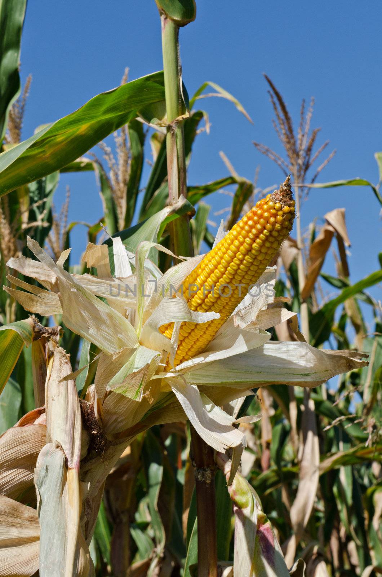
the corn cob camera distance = 52 cm.
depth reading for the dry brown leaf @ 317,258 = 105 cm.
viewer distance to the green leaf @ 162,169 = 90 cm.
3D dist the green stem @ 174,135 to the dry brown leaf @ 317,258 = 49 cm.
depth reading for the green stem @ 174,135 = 61 cm.
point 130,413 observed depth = 52 cm.
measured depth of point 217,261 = 52 cm.
